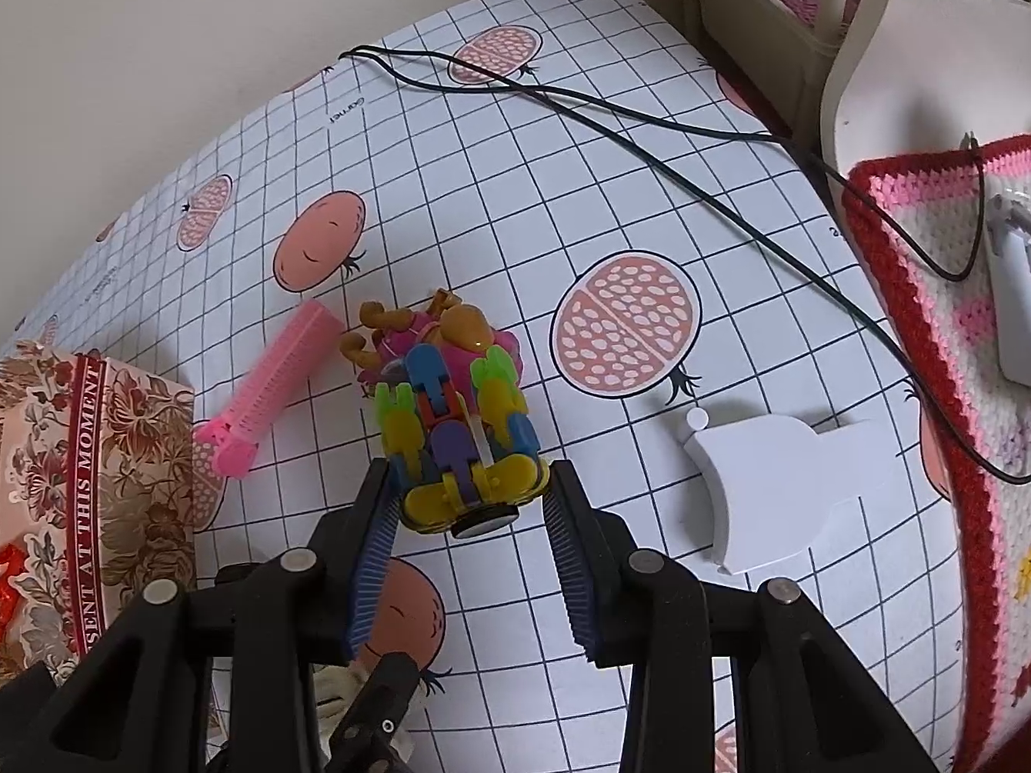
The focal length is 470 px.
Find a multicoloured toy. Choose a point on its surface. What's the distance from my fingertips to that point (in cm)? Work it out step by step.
Where the fingertips would meet: at (470, 477), depth ~ 12.9 cm
Multicoloured toy: at (464, 462), depth ~ 9.6 cm
Ahead = object depth - fingertip depth = 9.6 - 12.9 = -3.3 cm
Right of the fingertips ~ -0.2 cm
Down from the fingertips ~ -1.3 cm
Total distance = sqrt(ahead**2 + right**2 + down**2) = sqrt((-3.3)**2 + (-0.2)**2 + (-1.3)**2) = 3.6 cm
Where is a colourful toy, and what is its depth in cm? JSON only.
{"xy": [455, 327], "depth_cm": 17.7}
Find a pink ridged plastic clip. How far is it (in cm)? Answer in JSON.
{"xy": [301, 348], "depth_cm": 22.7}
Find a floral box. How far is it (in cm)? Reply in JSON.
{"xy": [75, 469], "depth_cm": 17.2}
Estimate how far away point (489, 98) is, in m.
0.266
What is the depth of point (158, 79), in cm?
32.0
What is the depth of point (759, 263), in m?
0.182
